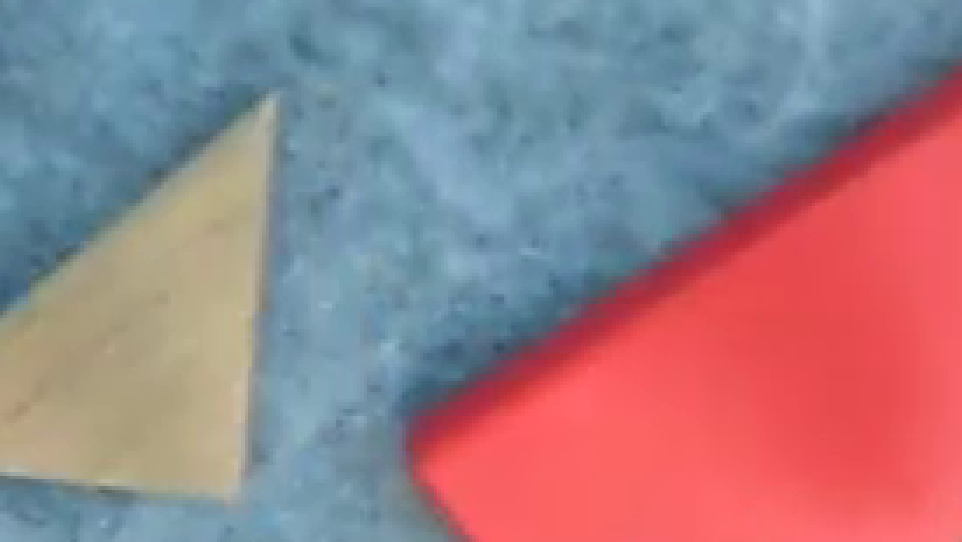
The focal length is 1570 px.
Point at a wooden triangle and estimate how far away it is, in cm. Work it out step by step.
Position in the image: (120, 358)
Edge pixels: (56, 266), (238, 488)
Span in pixels = √((238 − 56)² + (488 − 266)²) = 287 px
Real span ≈ 2.6 cm
Depth = focal length × real span ÷ span in pixels = 1570 × 2.6 ÷ 287 = 14.2 cm
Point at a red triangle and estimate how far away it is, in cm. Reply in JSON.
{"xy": [778, 473], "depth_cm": 13.2}
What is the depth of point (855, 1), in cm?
12.4
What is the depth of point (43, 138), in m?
0.130
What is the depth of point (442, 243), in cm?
13.3
